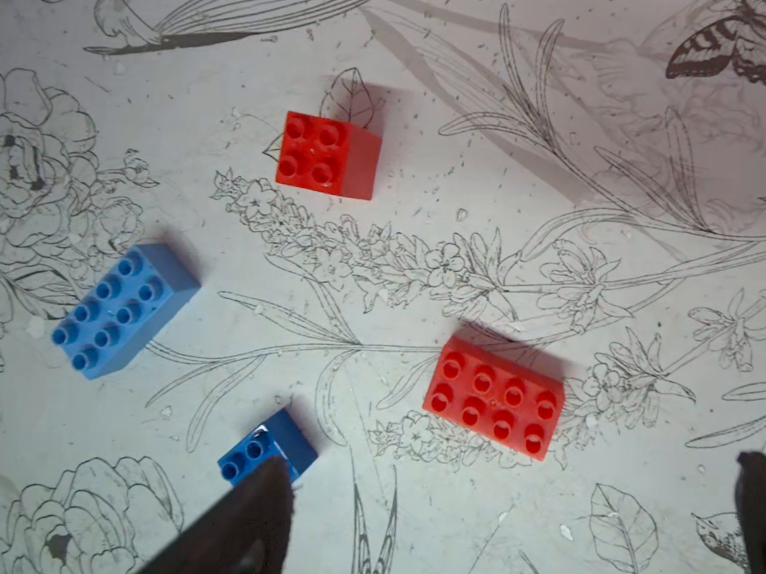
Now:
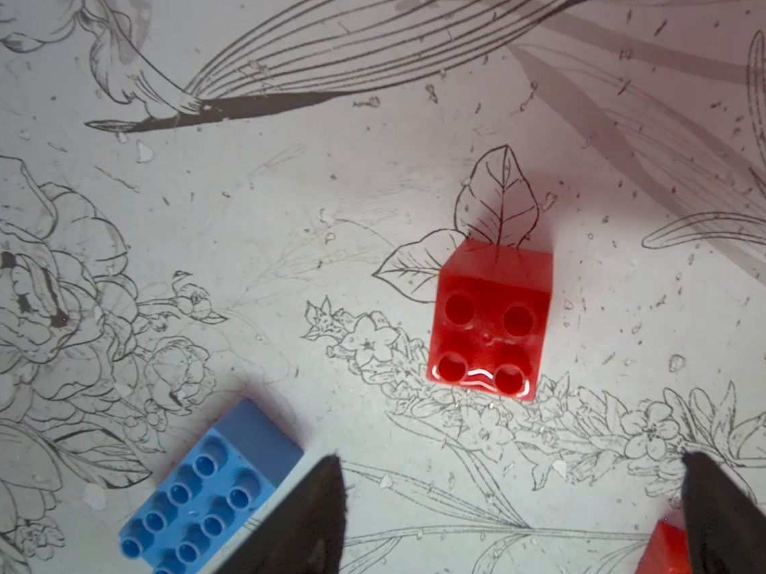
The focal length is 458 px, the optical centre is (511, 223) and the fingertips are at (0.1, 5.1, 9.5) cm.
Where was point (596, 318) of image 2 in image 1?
[409, 183]
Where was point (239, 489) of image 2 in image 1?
[147, 286]
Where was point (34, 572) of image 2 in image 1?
out of view
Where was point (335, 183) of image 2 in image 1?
[244, 90]
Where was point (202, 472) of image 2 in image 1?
[122, 273]
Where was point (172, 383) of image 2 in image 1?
[111, 233]
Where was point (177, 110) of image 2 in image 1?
[146, 41]
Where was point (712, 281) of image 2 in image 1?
[483, 157]
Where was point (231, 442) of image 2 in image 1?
[146, 256]
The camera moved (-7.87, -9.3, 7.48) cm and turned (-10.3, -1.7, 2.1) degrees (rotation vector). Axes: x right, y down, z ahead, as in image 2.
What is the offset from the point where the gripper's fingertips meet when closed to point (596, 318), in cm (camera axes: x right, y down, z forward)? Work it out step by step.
Match in image 1: (409, 183)
Lens distortion: small
With the camera's turn undone = (409, 183) rotated by (10.3, 1.7, -2.1) degrees = (417, 102)
Parallax in y = 102 − 318 = -216 px
Pixels from centre = 102 − 223 = -121 px
Depth = (focal length × move down − pixels from centre × move ahead) ÷ parallax = (458 × (-9.3) − (-121) × 7.48) ÷ (-216) = (-4259.4 − (-905.08)) ÷ (-216) = -3354.32 ÷ (-216) = 15.5 cm
Right of the camera ≈ 2.9 cm
Down from the camera ≈ 3.0 cm
From the fingertips = (right, down, depth) − fingertips = (2.9, 3.0, 15.5) − (0.1, 5.1, 9.5) = (2.8, -2.1, 6.0) cm
Between the fingers? no
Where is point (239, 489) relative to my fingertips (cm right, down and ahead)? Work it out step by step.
Match in image 1: (147, 286)
Lens distortion: small
With the camera's turn undone = (147, 286) rotated by (10.3, 1.7, -2.1) degrees = (173, 215)
Parallax in y = 215 − 489 = -274 px
Pixels from centre = 215 − 223 = -8 px
Depth = (focal length × move down − pixels from centre × move ahead) ÷ parallax = (458 × (-9.3) − (-8) × 7.48) ÷ (-274) = (-4259.4 − (-59.84)) ÷ (-274) = -4199.56 ÷ (-274) = 15.3 cm
Right of the camera ≈ -9.1 cm
Down from the camera ≈ 8.3 cm
From the fingertips = (right, down, depth) − fingertips = (-9.1, 8.3, 15.3) − (0.1, 5.1, 9.5) = (-9.2, 3.2, 5.8) cm
Between the fingers? no
